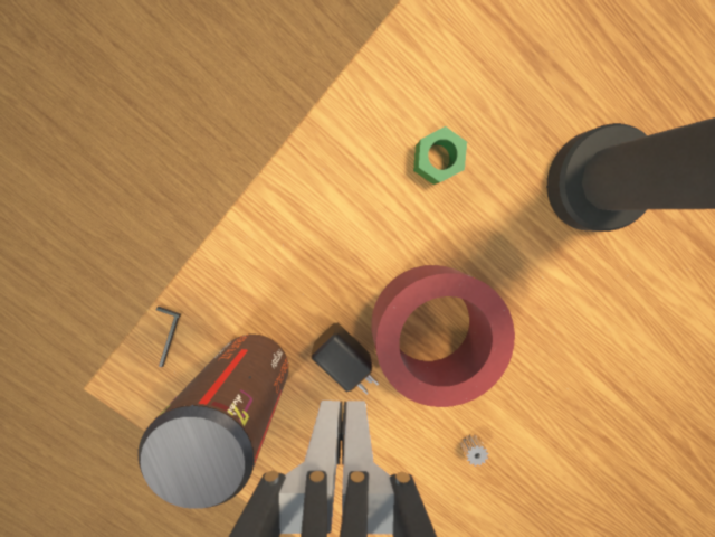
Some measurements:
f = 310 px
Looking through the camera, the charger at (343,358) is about 260 millimetres away.
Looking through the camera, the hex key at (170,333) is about 285 millimetres away.
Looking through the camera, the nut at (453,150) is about 263 millimetres away.
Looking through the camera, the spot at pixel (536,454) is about 323 millimetres away.
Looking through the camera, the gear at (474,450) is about 300 millimetres away.
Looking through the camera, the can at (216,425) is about 174 millimetres away.
